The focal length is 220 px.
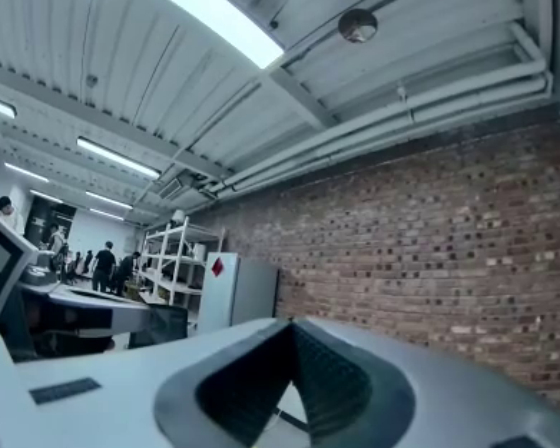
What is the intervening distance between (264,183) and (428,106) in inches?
75.57

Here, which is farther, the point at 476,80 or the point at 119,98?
the point at 119,98

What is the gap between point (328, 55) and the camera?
4.078ft

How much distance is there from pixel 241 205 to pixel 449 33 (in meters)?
2.928

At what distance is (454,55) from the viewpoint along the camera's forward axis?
961 mm

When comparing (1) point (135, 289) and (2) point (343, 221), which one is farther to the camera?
(1) point (135, 289)

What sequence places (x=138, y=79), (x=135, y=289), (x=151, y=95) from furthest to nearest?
1. (x=135, y=289)
2. (x=151, y=95)
3. (x=138, y=79)

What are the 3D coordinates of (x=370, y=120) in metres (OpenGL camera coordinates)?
(0.639, 0.733, -1.354)

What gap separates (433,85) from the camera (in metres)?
1.253

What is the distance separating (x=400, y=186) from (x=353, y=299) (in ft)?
3.109

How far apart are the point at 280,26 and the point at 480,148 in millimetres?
1600

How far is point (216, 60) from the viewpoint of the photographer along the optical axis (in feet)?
4.471

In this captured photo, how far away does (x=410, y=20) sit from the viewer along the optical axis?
2.818 feet

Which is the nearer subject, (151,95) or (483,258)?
(483,258)

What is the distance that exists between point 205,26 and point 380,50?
113.2 cm

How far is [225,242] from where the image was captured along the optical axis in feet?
10.306

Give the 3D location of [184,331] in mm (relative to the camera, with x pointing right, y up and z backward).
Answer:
(-812, -909, -1666)

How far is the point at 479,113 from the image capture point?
1002 mm

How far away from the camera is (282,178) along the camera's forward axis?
2.411 metres

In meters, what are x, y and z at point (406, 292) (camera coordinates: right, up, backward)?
(0.844, -0.478, -1.296)

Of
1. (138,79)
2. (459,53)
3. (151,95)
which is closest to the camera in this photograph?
(459,53)

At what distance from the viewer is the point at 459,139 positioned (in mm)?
1210

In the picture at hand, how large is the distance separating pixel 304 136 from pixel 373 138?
85.7cm
